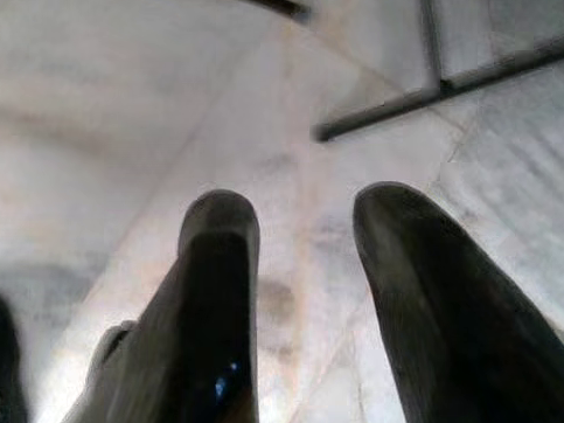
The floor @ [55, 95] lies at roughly 0.621 meters from the camera.
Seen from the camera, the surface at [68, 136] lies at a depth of 0.619 meters.
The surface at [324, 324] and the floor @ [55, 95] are 0.481 meters apart.
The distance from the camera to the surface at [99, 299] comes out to 0.615 meters.
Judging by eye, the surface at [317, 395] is 0.647 meters from the camera.
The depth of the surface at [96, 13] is 0.629 meters.
